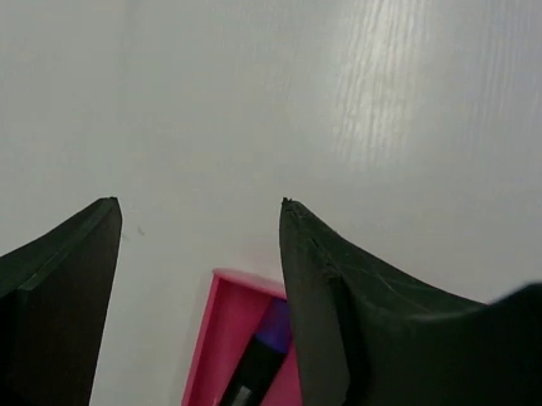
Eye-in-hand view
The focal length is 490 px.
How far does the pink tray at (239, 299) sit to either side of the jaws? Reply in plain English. Centering the tool tip on the pink tray calls for a sideways translation of 2.4 cm right.
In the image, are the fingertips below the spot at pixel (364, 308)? No.
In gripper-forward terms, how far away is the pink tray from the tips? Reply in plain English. Along the gripper's pointing direction, the pink tray lies ahead of the fingertips by 7.2 cm.
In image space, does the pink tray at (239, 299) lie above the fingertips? No.
